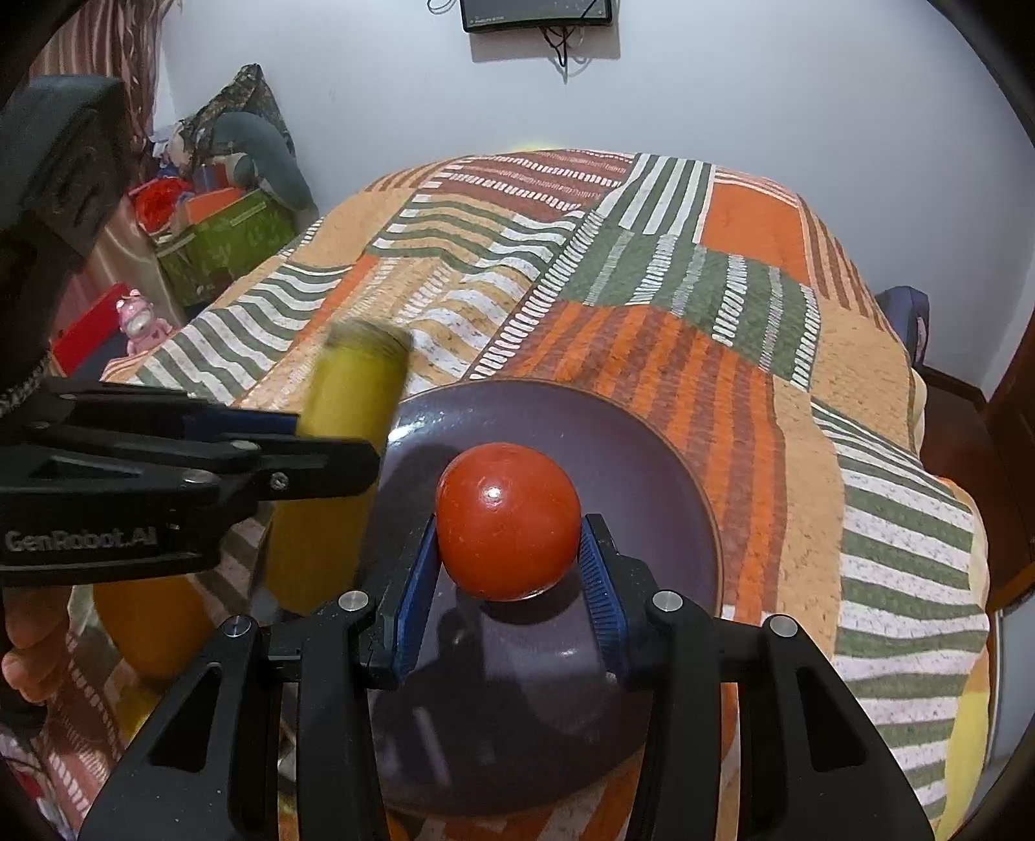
Prompt: 23 mm wide hole, the red tomato pass or not
(Y/N)
Response: N

Prompt: The plate at x=508, y=717 to the red tomato at x=508, y=512, how far, in millimeters? A rough figure will do. Digits only.
Response: 73

Prompt: What depth does the camera see the red tomato at, in millimeters? A rough figure will do. Digits only.
Response: 101

